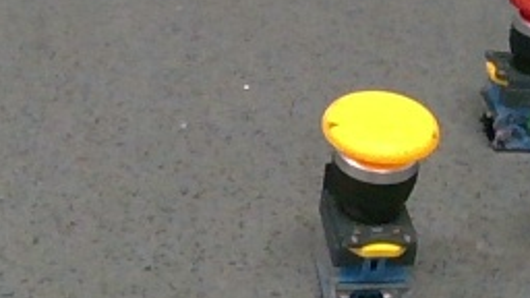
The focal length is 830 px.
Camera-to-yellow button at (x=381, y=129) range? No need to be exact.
11 in
